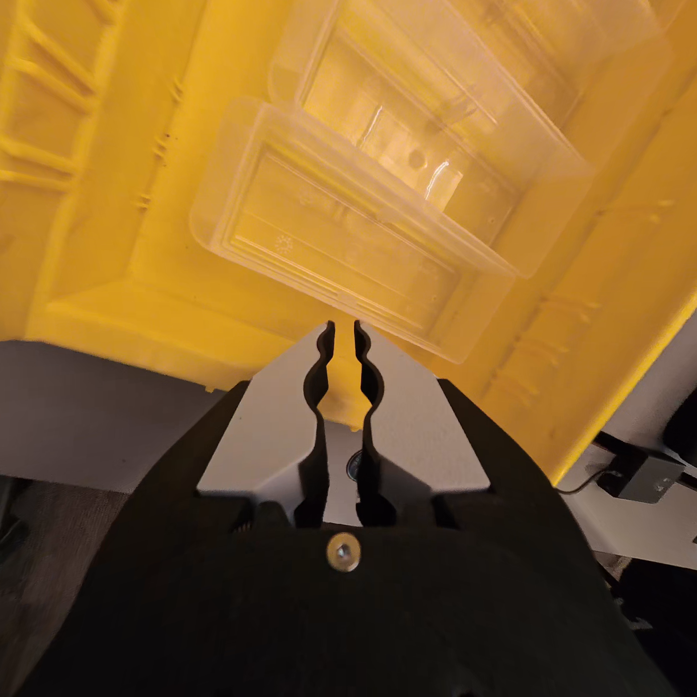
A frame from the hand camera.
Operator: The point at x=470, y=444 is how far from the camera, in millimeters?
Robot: 74 mm
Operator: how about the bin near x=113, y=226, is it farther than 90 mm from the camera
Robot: yes
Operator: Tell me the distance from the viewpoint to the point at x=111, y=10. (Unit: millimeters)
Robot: 80 mm
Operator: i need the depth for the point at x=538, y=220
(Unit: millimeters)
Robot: 161 mm
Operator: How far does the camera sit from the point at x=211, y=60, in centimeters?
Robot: 12.4 cm
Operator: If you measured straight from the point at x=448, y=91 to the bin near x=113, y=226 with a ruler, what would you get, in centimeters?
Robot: 16.9 cm
